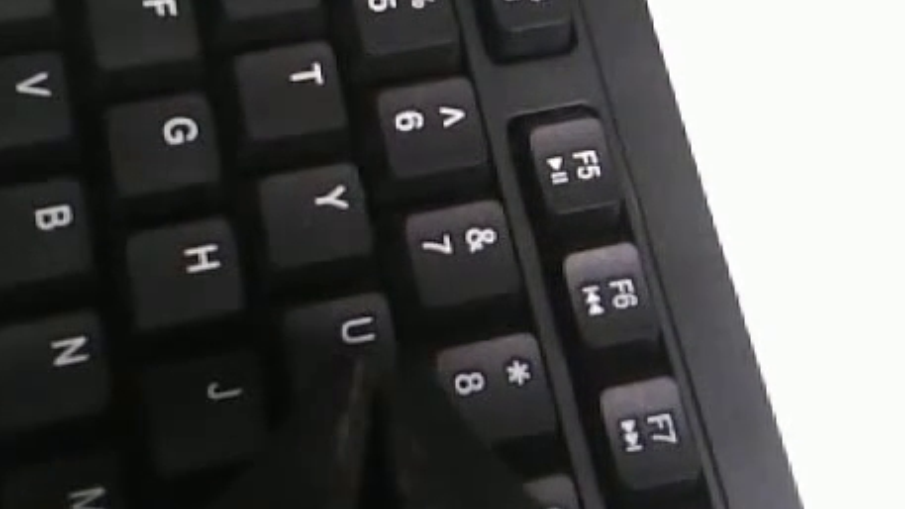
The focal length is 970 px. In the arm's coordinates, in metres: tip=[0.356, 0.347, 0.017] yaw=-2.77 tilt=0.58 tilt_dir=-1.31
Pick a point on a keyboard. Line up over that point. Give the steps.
Keyboard: at (212, 82)
Where the gripper would land: (369, 476)
Offset right in the picture ≈ -0.024 m
Offset up in the picture ≈ 0.055 m
Picture right, in the arm's axes = (cos(yaw), sin(yaw)) = (cos(-2.77), sin(-2.77)) = (-0.932, -0.363)
Picture up, in the arm's axes = (-sin(yaw), cos(yaw)) = (0.363, -0.932)
Move = offset right × picture right + offset up × picture up = -0.024 × (-0.932, -0.363) + 0.055 × (0.363, -0.932) = (0.042, -0.043) m
New position = tip + move = (0.356, 0.347) + (0.042, -0.043) = (0.398, 0.304) m
Length of the move = √(0.042² + (-0.043)²) = 0.060 m
Already lined up (within 0.02 m)? 0.060 ≥ 0.02, so no
